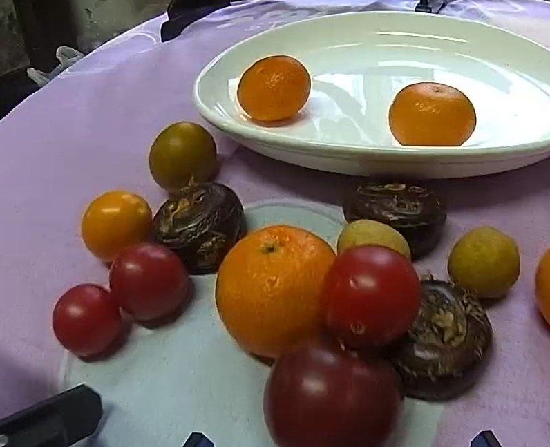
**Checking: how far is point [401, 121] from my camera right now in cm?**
20

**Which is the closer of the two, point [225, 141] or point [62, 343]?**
point [62, 343]

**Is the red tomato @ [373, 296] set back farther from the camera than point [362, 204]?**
no

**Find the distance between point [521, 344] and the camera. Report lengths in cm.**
13

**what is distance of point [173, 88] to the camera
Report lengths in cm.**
37

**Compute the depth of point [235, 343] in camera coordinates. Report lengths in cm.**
15

